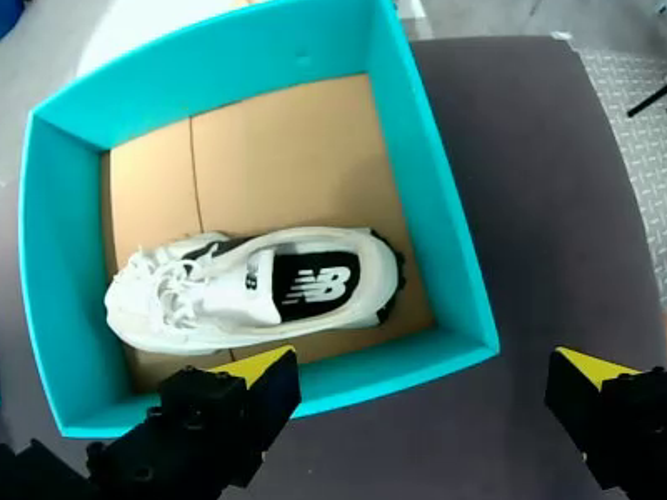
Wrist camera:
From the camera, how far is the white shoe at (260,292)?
Approximately 0.242 metres.
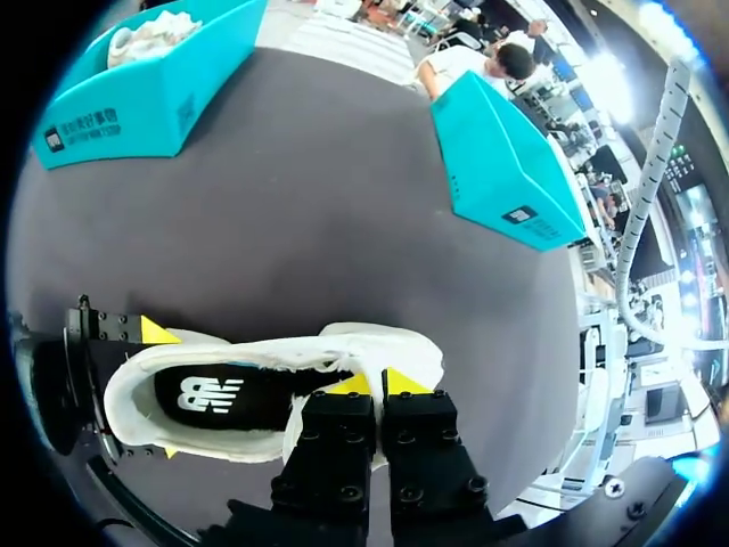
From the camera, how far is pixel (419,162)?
Approximately 0.360 metres.
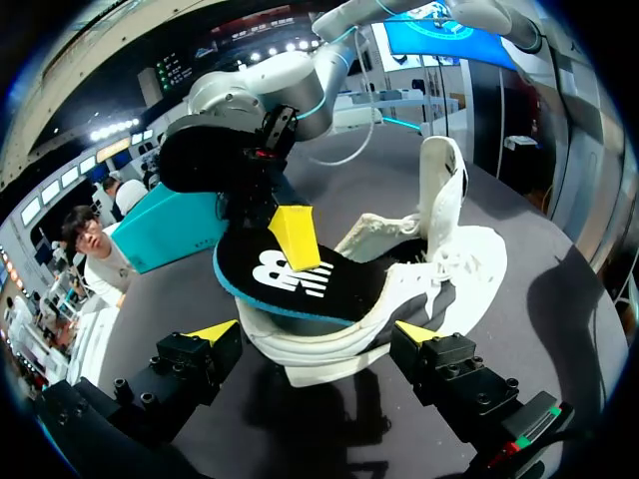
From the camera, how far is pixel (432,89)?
Approximately 2.395 metres.
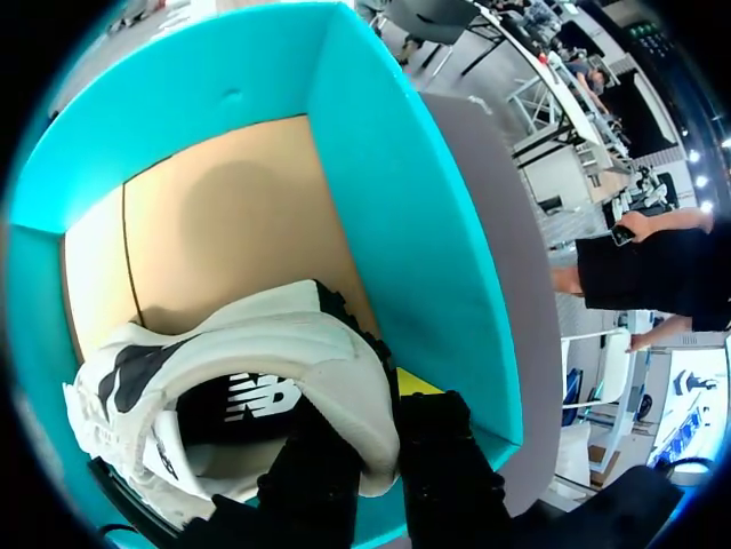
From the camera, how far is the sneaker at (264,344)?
Approximately 0.073 metres.
